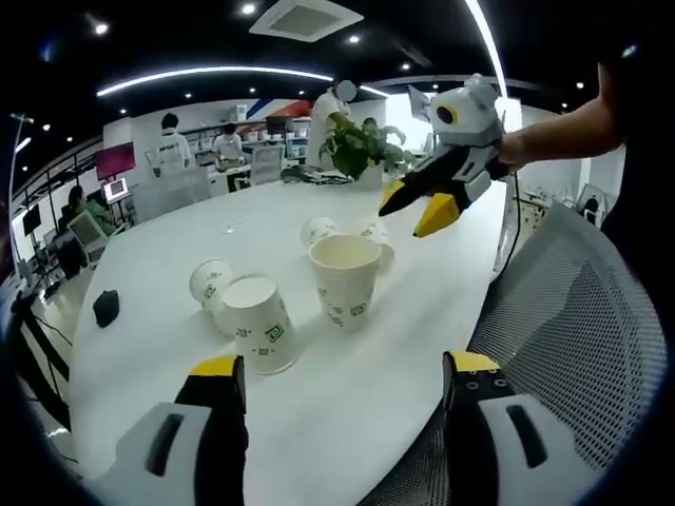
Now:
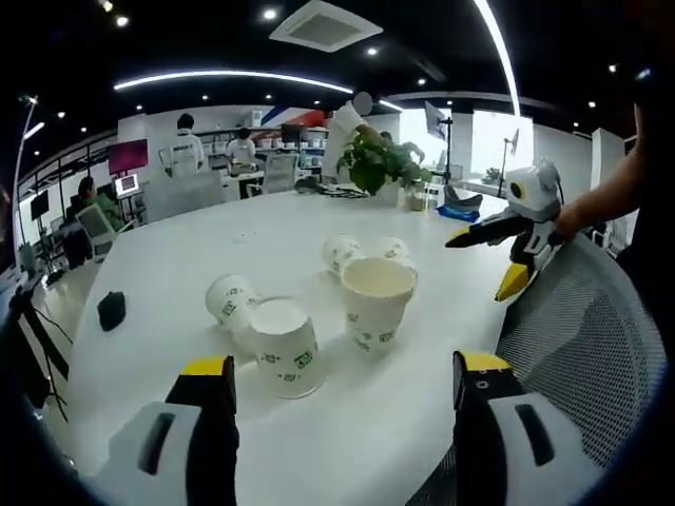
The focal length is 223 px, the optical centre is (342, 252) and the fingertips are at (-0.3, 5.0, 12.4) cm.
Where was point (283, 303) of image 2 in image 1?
[255, 280]
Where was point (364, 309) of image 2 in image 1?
[331, 282]
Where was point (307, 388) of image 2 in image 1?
[283, 363]
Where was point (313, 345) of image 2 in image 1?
[285, 319]
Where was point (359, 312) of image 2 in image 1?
[326, 286]
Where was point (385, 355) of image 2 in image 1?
[359, 329]
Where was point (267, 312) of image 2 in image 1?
[238, 289]
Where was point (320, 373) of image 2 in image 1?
[294, 348]
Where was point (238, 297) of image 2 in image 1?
[218, 281]
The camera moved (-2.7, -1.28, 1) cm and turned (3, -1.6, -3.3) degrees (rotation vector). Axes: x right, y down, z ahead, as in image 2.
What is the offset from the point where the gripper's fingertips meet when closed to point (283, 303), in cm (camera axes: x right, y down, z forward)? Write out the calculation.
In image 1: (255, 280)
Lens distortion: too large to triangulate
Estimated depth ~ 19.1 cm
Right of the camera ~ -5.2 cm
Down from the camera ~ 4.5 cm
From the fingertips = (right, down, depth) - fingertips = (-5.2, 4.5, 19.1) - (-0.3, 5.0, 12.4) = (-4.9, -0.5, 6.7) cm
Would the fingertips close on that exact spot? no
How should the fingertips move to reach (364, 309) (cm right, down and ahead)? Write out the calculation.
In image 1: (331, 282)
Lens distortion: small
With the camera's turn undone = (331, 282) rotated by (-3, 1.6, 3.3) degrees = (335, 293)
Shift in x = 335 - 364 = -29 px
Pixels from centre = 335 - 342 = -7 px
Depth = (focal length * move right - pixels from centre * move ahead) / shift = (223 * (-2.7) - (-7) * 1) / (-29) = (-602.1 - (-7)) / (-29) = -595.1 / (-29) = 20.5 cm
Right of the camera = (x - centre x) * depth / focal length = (364 - 342) * 20.5 / 223 = 2.0 cm
Down from the camera = (y - centre y) * depth / focal length = (309 - 252) * 20.5 / 223 = 5.2 cm
From the fingertips = (right, down, depth) - fingertips = (2.0, 5.2, 20.5) - (-0.3, 5.0, 12.4) = (2.3, 0.2, 8.1) cm
Would the fingertips close on that exact spot? no
